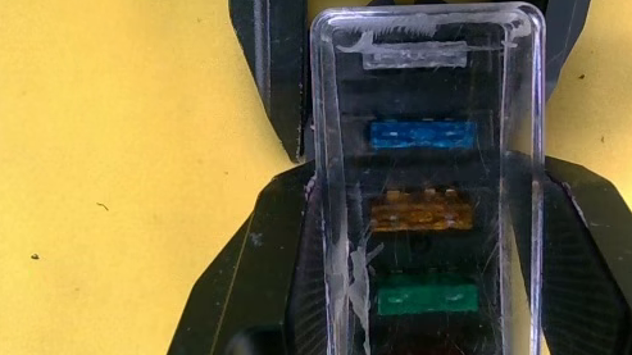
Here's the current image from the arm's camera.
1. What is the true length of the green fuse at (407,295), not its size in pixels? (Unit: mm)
18 millimeters
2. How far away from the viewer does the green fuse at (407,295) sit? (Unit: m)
0.089 meters
